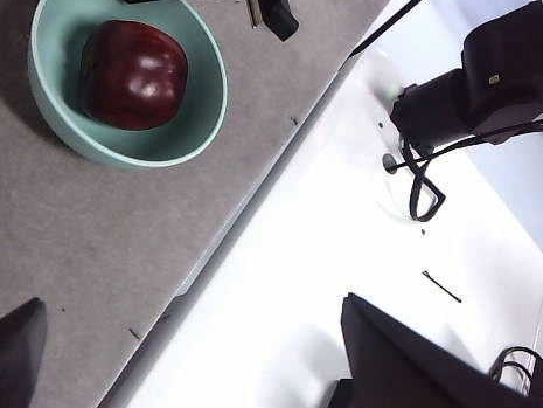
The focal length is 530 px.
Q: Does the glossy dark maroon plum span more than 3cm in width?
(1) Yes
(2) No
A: (1)
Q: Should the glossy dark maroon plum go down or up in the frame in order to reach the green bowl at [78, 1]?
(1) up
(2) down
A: (1)
